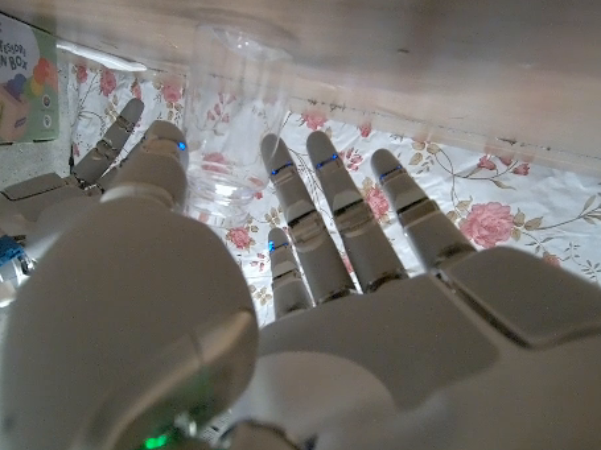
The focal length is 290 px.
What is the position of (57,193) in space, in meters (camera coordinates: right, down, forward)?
(-0.212, -0.025, 0.243)

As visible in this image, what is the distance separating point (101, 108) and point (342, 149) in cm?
66.7

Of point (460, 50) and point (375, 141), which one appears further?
point (375, 141)

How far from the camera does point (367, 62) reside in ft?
0.447

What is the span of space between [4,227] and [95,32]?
153mm

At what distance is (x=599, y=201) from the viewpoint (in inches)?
20.06

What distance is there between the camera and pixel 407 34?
96mm

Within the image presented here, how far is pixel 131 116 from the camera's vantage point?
0.934ft

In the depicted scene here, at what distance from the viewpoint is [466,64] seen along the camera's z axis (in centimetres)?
11.1

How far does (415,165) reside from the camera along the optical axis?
0.576m

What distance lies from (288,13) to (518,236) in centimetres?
59.9

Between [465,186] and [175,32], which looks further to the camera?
[465,186]

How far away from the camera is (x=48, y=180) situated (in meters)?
0.248

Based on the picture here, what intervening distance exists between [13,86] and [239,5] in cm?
26.3

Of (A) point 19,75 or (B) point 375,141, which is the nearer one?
(A) point 19,75

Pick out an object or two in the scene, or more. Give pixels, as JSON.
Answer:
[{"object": "clear plastic medicine bottle", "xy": [219, 116]}]

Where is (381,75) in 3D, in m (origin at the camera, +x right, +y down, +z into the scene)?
(0.041, -0.071, 0.155)

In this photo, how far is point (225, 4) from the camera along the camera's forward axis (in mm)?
102
